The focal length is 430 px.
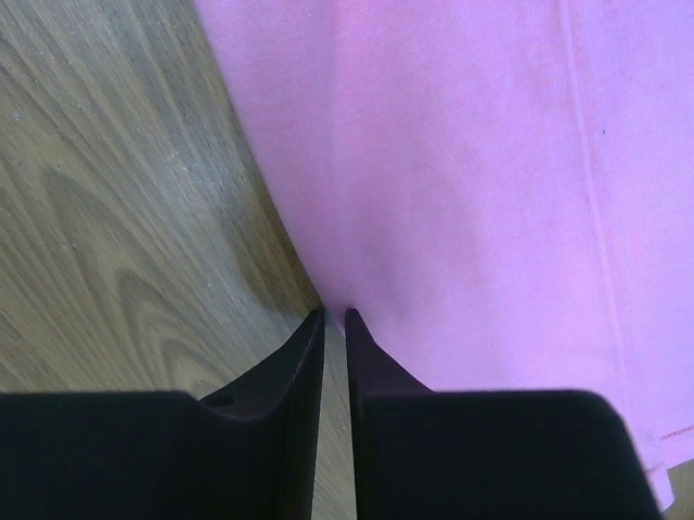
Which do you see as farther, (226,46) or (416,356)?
(416,356)

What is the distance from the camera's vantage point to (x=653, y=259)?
153 millimetres

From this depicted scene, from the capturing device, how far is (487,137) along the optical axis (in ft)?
0.409

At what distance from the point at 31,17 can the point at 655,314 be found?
0.220m

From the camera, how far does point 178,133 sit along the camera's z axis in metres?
0.119

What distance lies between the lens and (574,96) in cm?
12.2

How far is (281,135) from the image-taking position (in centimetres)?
12.0

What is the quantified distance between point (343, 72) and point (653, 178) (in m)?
0.106

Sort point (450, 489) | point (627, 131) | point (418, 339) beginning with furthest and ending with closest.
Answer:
point (418, 339)
point (627, 131)
point (450, 489)

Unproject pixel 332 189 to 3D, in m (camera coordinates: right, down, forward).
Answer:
(-0.005, -0.022, 0.128)

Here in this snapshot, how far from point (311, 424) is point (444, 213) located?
0.074m

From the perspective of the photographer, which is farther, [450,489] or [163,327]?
[163,327]

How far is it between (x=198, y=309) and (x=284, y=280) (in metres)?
0.031

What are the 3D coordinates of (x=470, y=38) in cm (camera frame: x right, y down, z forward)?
(3.2, -5.9, 11.2)

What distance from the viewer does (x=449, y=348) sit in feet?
0.527

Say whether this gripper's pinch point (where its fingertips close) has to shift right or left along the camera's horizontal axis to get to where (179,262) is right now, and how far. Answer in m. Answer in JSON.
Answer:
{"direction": "left", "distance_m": 0.049}

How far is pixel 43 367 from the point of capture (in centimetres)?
15.0

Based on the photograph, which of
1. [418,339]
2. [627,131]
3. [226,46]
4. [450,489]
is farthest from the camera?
[418,339]

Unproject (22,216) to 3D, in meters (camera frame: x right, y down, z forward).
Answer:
(-0.096, -0.014, 0.125)

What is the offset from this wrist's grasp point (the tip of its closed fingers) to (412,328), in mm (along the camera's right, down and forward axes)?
(28, 4, 5)

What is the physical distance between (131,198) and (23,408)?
0.343ft

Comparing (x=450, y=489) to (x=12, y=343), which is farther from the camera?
(x=12, y=343)

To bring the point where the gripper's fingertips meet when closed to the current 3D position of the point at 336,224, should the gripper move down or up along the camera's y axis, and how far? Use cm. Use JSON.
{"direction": "up", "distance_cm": 3.1}

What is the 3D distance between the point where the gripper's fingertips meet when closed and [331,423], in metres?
0.056

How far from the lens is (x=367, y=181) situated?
0.128m

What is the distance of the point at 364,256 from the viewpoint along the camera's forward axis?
5.47 inches
